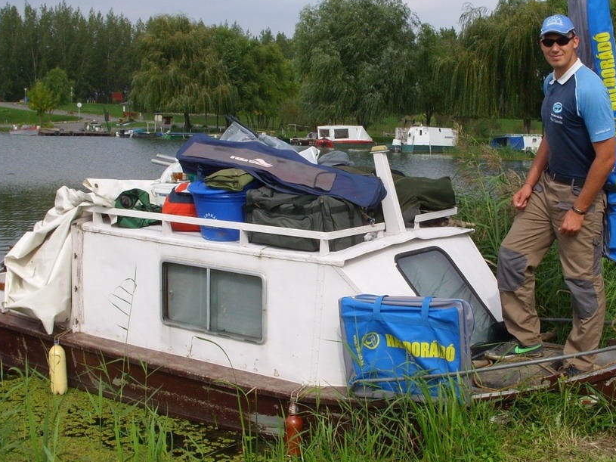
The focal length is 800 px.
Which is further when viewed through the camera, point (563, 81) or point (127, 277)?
point (127, 277)

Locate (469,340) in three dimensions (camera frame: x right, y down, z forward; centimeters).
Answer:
(102, 69, 501)

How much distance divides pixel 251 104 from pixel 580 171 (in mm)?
49749

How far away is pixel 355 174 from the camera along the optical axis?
253 inches

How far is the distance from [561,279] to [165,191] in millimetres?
3881

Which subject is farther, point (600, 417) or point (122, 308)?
point (122, 308)

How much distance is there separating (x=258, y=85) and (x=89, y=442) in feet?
153

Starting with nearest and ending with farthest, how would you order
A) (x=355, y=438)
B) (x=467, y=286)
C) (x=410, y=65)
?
(x=355, y=438) → (x=467, y=286) → (x=410, y=65)

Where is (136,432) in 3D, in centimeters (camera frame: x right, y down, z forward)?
(-96, 113, 453)

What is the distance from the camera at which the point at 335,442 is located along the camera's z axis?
5.08m

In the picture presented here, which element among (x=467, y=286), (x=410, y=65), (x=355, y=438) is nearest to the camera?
(x=355, y=438)

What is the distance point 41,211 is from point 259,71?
33.1 metres

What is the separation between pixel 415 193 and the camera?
6.66 m

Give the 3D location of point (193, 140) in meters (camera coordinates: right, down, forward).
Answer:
(-0.96, -0.76, 6.74)

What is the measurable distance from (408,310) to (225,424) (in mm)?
1978

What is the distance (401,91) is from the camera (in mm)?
45844

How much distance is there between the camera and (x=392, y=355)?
5.22 metres

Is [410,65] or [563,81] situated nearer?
[563,81]

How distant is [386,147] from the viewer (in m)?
5.97

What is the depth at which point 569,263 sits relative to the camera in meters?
5.34

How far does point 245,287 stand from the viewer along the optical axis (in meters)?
6.02

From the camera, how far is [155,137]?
6260 cm

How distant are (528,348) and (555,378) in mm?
488
